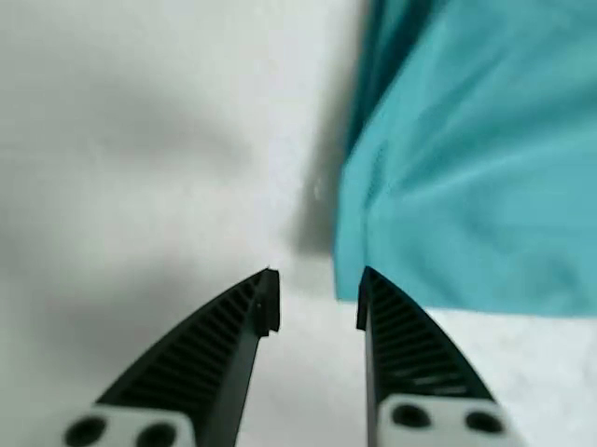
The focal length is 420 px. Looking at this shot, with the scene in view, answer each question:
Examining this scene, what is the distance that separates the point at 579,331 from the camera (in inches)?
7.84

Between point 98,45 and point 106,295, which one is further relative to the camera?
point 106,295

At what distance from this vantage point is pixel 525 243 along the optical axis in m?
0.168

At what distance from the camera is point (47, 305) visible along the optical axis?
19.4 centimetres

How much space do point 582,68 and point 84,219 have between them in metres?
0.199

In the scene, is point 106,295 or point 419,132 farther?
point 106,295

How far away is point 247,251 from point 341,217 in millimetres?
50

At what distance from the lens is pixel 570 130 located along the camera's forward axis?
15.8cm

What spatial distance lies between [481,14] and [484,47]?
0.42 inches

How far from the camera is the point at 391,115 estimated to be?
0.153 meters

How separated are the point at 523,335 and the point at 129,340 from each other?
188 millimetres

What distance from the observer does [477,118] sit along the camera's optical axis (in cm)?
15.4

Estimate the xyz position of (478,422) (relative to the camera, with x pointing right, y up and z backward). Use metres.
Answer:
(0.032, -0.035, -0.075)

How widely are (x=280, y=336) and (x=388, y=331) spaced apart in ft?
0.352

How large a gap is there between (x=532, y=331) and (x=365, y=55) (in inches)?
5.87

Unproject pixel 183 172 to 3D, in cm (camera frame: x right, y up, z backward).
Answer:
(-4.5, 2.0, -16.7)

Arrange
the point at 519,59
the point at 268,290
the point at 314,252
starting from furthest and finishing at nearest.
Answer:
the point at 314,252 > the point at 519,59 > the point at 268,290

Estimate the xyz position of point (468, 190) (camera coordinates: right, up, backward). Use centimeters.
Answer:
(6.5, 1.3, -16.2)

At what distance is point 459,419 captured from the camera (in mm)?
73

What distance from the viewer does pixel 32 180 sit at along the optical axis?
0.169 metres

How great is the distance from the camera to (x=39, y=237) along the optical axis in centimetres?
18.0

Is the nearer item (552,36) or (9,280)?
(552,36)

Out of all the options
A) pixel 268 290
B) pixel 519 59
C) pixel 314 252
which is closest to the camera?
pixel 268 290
